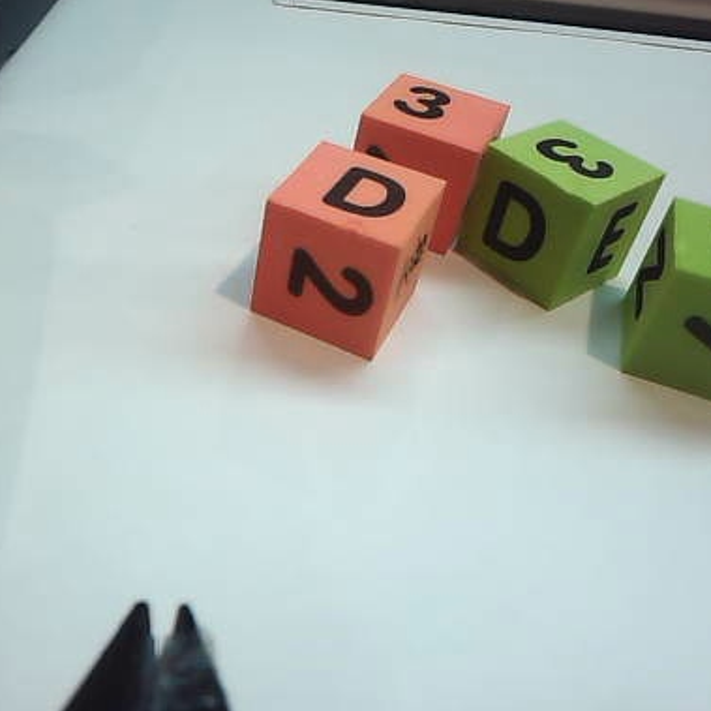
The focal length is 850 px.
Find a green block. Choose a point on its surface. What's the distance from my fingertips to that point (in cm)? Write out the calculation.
Where the fingertips would meet: pixel (159, 638), depth ≈ 9.5 cm
Green block: pixel (561, 199), depth ≈ 31.9 cm
Forward = object depth - fingertip depth = 31.9 - 9.5 = 22.4 cm
Right of the fingertips ≈ 12.9 cm
Down from the fingertips ≈ -7.4 cm
Total distance = sqrt(forward^2 + right^2 + down^2) = sqrt(22.4^2 + 12.9^2 + (-7.4)^2) = 26.9 cm
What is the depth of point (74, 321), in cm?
30.5
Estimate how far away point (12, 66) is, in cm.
45.7
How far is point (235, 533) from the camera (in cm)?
24.3
